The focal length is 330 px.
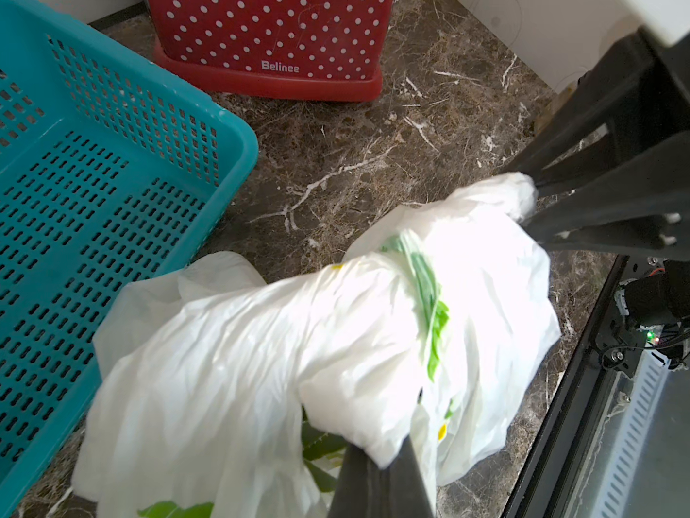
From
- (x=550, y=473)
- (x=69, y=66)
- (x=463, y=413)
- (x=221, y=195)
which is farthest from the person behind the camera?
(x=550, y=473)

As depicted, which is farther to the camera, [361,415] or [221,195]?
[221,195]

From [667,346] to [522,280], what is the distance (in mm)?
524

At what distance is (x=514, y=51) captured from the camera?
62.4cm

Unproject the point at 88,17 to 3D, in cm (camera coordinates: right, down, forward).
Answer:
(-32.9, -29.4, 45.2)

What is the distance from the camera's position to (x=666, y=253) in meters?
0.13

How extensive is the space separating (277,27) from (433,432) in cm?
39.1

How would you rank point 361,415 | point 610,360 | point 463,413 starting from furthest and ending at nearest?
1. point 610,360
2. point 463,413
3. point 361,415

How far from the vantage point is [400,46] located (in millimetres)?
519

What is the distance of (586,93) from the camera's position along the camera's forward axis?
0.418 ft

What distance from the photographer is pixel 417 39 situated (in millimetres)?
532

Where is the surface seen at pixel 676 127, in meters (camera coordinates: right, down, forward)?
(0.130, -0.048, 0.114)

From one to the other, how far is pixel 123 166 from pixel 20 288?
0.14 metres

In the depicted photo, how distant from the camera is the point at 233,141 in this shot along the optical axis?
30.8 cm

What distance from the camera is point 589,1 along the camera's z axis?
0.50 metres

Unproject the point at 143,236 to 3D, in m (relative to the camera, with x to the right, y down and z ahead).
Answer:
(-0.205, -0.022, 0.361)

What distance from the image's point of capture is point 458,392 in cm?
9.8

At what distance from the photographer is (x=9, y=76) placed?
1.083 ft

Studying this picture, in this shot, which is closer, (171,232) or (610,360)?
(171,232)

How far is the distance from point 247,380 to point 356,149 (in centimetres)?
39.7

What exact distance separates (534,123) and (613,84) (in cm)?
48.2

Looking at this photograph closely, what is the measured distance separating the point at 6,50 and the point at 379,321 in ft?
1.41

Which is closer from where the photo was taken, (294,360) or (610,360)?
(294,360)
